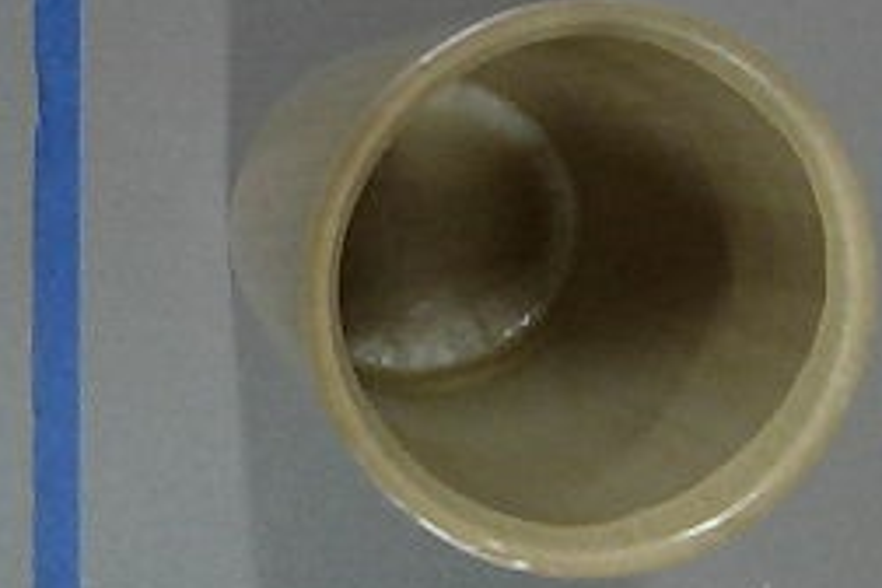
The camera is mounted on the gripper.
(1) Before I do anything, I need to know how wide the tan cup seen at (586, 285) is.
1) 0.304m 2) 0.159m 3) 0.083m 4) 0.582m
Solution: 3) 0.083m
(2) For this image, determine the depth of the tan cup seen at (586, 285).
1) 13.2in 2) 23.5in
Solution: 1) 13.2in
